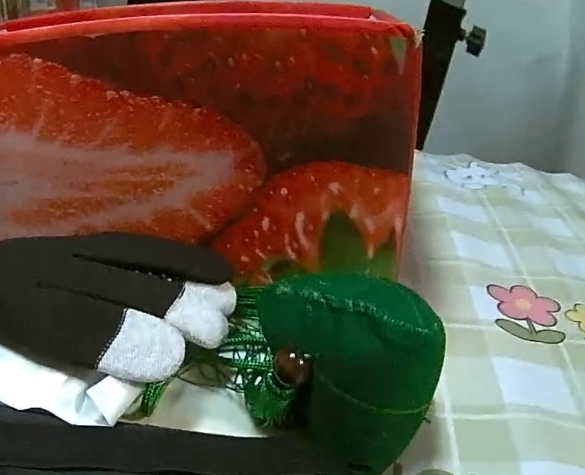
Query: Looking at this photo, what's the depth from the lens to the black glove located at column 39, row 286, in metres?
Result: 0.199 m
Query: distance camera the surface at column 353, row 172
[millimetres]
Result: 231 mm
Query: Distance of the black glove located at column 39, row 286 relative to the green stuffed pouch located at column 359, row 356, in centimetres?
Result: 12.1 cm
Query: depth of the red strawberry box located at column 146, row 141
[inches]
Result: 9.2 in
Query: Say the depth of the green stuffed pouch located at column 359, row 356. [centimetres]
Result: 16.2 cm
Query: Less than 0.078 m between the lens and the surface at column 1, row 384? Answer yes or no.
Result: no
